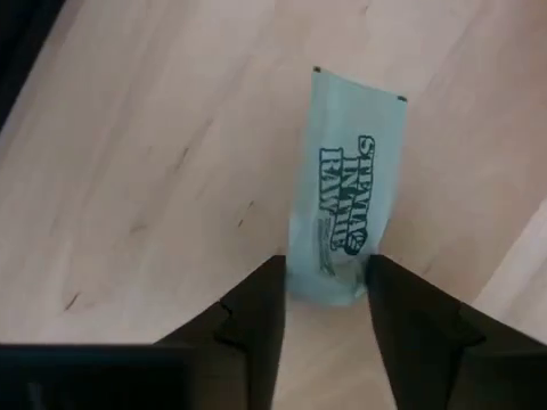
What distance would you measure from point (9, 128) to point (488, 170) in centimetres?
14.0

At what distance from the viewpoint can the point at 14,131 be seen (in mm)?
114

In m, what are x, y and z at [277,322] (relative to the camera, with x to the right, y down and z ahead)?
(0.001, 0.021, 0.066)

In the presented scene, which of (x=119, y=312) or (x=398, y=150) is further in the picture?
(x=119, y=312)

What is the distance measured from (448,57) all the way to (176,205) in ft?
0.29

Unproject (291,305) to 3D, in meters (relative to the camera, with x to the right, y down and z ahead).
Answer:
(0.004, 0.020, 0.073)

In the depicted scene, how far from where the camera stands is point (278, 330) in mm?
63

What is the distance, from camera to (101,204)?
4.49 inches

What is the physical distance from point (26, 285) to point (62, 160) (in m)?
0.04

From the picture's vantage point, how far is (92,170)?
0.11 meters

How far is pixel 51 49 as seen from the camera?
0.11 meters

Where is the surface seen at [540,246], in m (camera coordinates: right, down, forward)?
(0.077, 0.012, 0.101)

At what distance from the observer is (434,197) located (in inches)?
4.06

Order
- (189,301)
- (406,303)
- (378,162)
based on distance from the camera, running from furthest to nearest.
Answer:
(189,301) > (378,162) > (406,303)

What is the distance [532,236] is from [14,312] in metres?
0.16

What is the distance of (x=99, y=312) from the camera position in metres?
0.12

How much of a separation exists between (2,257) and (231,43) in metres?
0.10

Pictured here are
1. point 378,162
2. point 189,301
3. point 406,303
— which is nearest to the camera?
point 406,303

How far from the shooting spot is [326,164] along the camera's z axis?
9.3 cm

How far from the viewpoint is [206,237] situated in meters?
0.11

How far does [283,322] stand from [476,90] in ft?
0.27

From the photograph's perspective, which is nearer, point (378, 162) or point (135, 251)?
point (378, 162)

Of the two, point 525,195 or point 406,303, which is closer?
point 406,303
